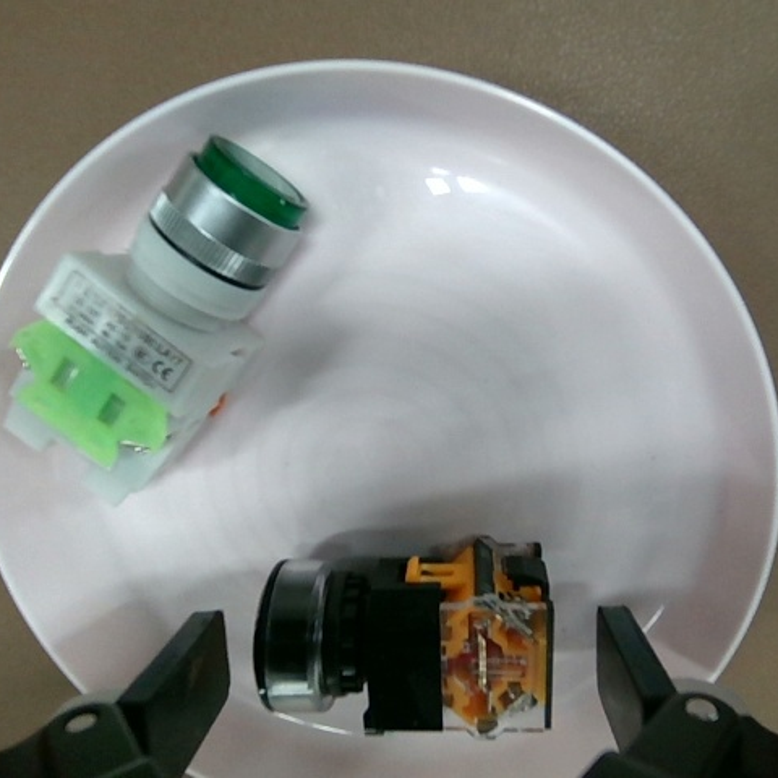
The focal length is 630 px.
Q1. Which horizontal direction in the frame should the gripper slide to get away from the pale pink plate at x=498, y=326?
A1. left

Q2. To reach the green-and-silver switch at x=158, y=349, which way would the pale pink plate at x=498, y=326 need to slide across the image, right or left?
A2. left

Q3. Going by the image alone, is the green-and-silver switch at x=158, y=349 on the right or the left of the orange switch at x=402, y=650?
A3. left

